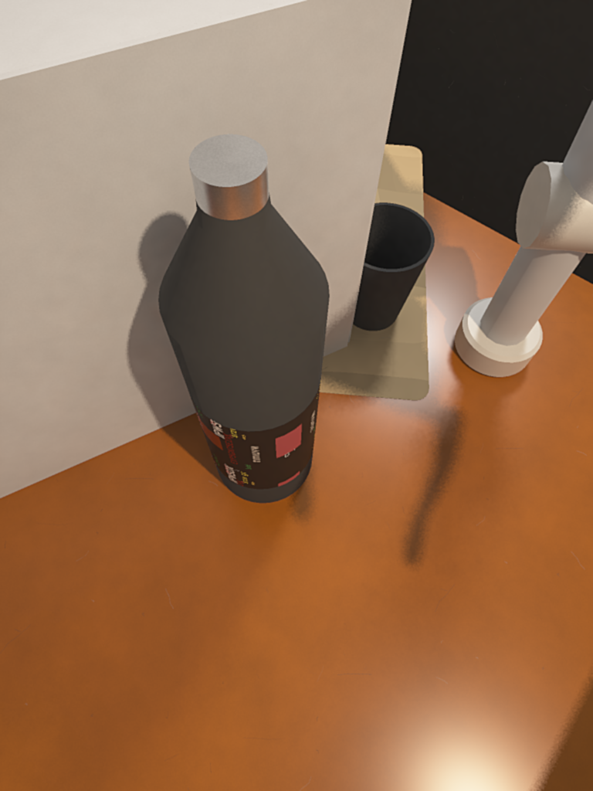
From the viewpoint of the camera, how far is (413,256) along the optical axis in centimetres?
49.7

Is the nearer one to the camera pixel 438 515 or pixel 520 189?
pixel 438 515

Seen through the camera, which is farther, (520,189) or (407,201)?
(520,189)

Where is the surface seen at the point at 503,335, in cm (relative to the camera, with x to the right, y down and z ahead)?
(19.2, -5.5, 47.8)

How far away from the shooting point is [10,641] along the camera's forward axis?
398mm

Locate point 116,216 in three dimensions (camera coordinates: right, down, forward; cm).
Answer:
(-9.6, -9.6, 27.6)

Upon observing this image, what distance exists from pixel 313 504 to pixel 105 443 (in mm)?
192

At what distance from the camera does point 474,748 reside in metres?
0.369

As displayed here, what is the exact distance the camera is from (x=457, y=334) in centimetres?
52.0

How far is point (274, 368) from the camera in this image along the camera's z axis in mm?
255

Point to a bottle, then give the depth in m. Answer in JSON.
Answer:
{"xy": [247, 323], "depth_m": 0.234}

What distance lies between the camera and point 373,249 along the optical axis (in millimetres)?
518

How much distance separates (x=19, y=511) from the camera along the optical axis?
0.445m

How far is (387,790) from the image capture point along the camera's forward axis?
1.173 ft

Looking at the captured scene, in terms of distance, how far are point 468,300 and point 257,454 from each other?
0.331 m

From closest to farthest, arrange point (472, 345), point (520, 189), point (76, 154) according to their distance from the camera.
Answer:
point (76, 154)
point (472, 345)
point (520, 189)

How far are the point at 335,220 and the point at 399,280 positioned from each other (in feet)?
0.371

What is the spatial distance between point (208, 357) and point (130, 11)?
15.4 centimetres
